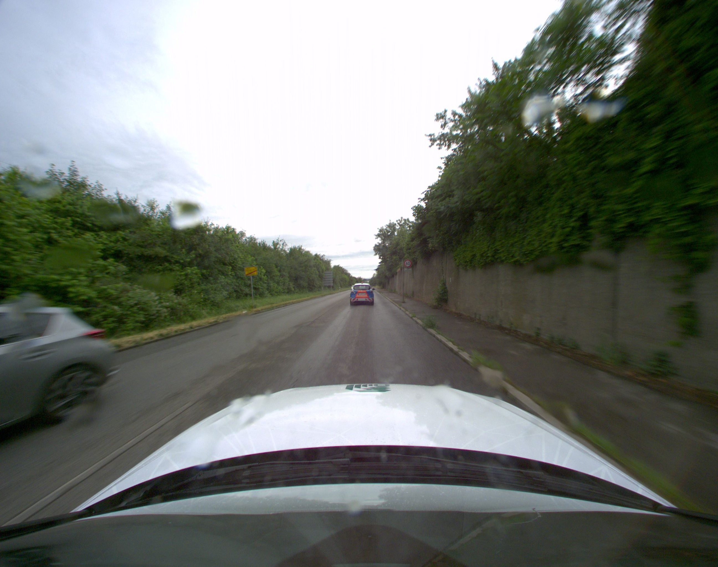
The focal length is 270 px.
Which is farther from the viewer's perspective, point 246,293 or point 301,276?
point 301,276

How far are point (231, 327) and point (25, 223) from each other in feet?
21.9

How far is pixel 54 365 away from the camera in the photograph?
3.12 meters

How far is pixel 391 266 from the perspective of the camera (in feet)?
142

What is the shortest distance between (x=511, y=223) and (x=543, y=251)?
193 cm

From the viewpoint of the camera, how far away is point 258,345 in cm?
691

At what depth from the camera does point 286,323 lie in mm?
10783

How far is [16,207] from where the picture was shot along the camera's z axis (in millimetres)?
8577

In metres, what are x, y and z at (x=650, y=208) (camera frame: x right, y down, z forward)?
(3.98, -1.01, 3.73)

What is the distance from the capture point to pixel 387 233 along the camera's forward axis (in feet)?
152

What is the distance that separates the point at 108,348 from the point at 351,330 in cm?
577

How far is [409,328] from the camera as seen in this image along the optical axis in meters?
8.89

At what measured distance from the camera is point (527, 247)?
6571mm

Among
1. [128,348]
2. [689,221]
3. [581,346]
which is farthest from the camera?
[581,346]

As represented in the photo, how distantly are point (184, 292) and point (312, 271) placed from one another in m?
36.3

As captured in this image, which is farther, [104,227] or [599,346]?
[104,227]

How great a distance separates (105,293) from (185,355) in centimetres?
563

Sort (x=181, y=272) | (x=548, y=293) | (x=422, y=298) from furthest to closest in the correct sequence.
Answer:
(x=422, y=298), (x=181, y=272), (x=548, y=293)

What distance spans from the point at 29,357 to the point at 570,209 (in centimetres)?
842

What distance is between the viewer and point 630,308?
4.28 meters

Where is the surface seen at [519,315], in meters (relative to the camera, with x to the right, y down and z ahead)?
(4.29, 0.90, 7.39)

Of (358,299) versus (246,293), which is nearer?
(358,299)

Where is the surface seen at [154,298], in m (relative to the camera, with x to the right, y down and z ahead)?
(-7.96, 0.63, 10.22)
